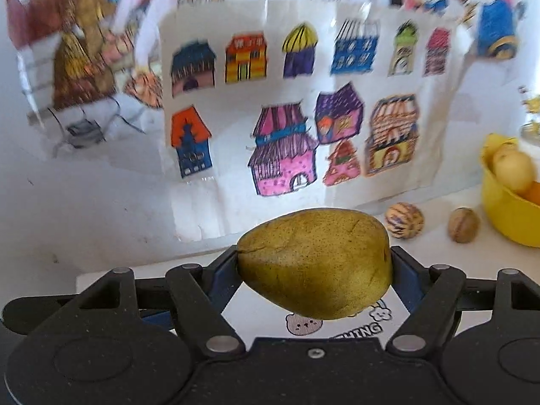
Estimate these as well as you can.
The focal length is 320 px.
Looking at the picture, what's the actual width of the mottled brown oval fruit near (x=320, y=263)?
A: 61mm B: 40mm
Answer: A
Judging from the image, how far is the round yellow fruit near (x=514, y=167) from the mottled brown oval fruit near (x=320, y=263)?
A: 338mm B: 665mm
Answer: A
